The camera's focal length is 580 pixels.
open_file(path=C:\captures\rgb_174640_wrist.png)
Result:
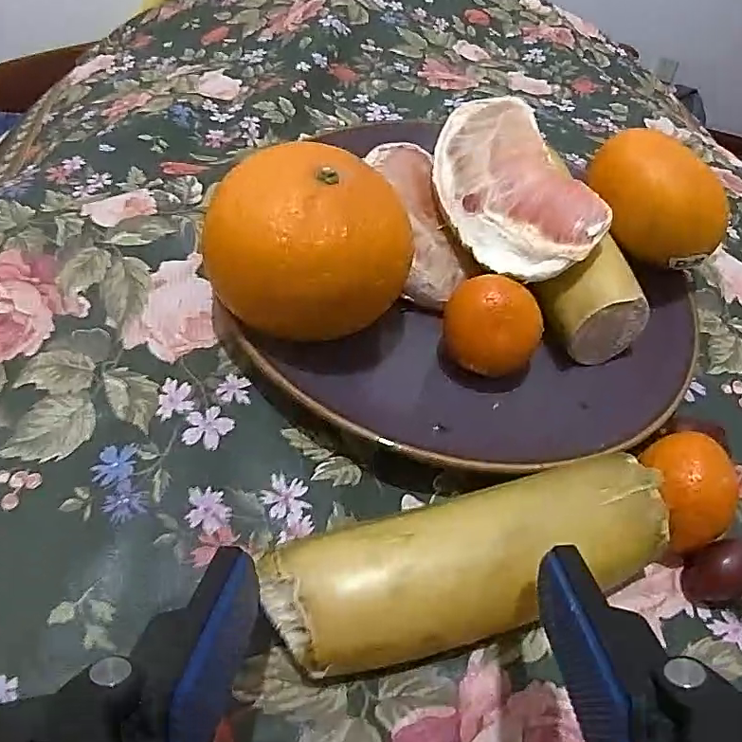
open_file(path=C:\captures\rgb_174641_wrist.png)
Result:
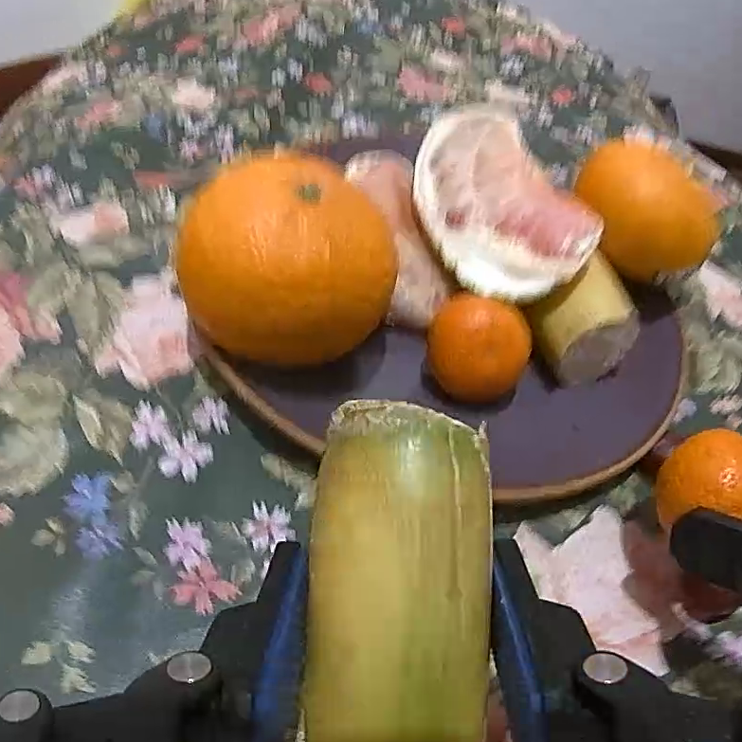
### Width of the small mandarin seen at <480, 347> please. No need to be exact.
3cm

